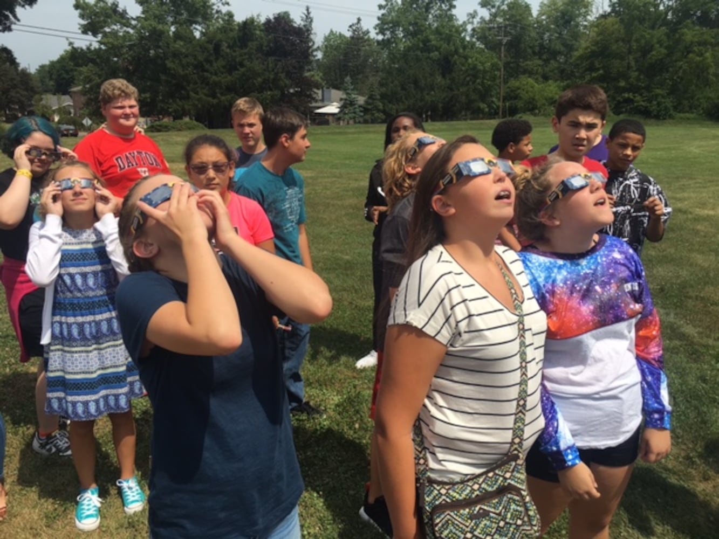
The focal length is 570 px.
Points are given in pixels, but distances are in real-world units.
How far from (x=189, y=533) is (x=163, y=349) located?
0.59 meters

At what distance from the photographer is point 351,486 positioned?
3621mm

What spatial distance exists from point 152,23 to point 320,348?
58065mm

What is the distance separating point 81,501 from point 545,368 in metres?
2.77

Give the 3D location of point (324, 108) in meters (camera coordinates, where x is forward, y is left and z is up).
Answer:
(79.06, 4.82, 22.14)

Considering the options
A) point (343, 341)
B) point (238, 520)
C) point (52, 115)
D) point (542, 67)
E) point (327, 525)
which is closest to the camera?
point (238, 520)

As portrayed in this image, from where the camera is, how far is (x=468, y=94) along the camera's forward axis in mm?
63531

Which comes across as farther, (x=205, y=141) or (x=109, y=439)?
(x=109, y=439)

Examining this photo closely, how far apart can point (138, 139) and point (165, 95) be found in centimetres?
5326

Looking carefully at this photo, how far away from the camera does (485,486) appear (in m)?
1.76

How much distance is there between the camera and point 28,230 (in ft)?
12.0

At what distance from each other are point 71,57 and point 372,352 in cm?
6486

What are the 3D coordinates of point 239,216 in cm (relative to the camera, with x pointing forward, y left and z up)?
(323, 68, 30)

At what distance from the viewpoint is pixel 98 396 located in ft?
10.3

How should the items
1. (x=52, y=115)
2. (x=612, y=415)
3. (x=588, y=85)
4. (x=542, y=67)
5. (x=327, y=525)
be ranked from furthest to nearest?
(x=542, y=67) → (x=52, y=115) → (x=588, y=85) → (x=327, y=525) → (x=612, y=415)

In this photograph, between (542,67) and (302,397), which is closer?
(302,397)

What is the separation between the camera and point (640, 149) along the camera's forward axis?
392 cm

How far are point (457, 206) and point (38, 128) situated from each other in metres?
3.06

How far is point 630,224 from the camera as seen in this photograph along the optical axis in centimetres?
377

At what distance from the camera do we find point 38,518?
336 cm

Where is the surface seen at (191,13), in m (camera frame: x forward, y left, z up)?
(63.78, 18.67, 28.39)

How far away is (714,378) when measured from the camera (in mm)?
4883

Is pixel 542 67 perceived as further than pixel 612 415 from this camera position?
Yes
